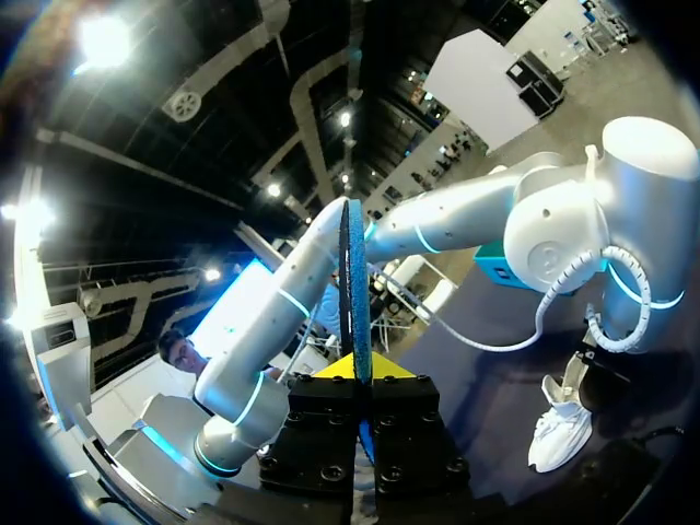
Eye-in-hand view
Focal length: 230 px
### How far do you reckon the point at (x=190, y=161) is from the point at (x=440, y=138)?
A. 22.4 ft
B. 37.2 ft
A.

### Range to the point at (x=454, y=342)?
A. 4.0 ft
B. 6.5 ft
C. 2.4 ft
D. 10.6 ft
C.

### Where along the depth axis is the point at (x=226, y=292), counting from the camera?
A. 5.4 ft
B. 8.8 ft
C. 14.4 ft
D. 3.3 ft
A.

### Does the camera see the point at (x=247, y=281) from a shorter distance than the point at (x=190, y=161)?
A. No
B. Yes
B.

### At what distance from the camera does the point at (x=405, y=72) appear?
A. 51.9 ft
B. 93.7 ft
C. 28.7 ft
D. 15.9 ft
D.

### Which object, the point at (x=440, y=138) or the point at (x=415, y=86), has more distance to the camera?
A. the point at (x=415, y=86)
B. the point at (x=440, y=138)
B.

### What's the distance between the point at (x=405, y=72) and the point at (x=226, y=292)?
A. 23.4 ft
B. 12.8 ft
A.

